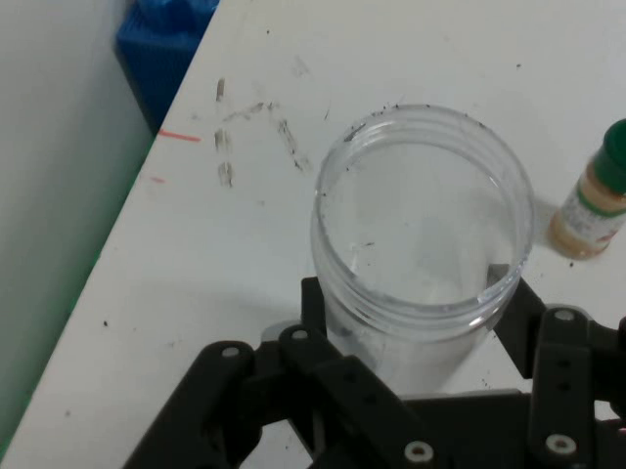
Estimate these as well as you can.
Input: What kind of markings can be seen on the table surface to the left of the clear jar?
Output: The surface bears dark scuff marks and short red lines.
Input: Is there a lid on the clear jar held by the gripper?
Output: No, the jar is open.
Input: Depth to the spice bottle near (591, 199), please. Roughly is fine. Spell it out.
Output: Thirty-four centimetres.
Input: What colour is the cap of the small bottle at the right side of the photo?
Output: The cap of the small bottle is green.
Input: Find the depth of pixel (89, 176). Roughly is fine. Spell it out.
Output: Sixty-one centimetres.
